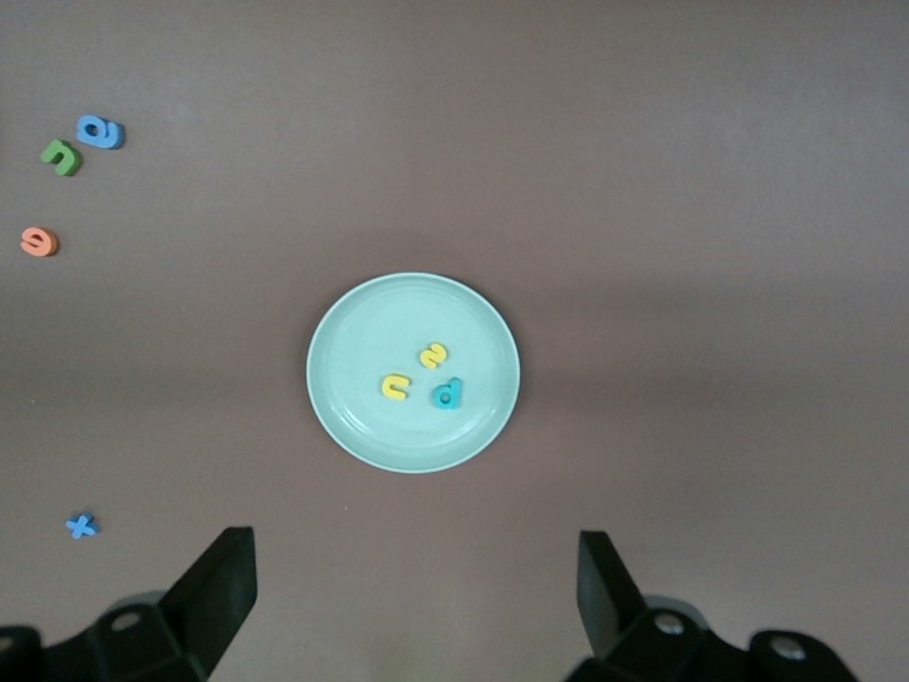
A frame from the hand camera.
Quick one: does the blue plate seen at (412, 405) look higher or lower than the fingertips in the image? The blue plate seen at (412, 405) is higher in the image.
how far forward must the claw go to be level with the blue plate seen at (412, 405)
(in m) Looks like 0.379m.
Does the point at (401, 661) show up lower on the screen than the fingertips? Yes.
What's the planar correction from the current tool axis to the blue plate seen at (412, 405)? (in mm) It's 31mm left and 46mm down.
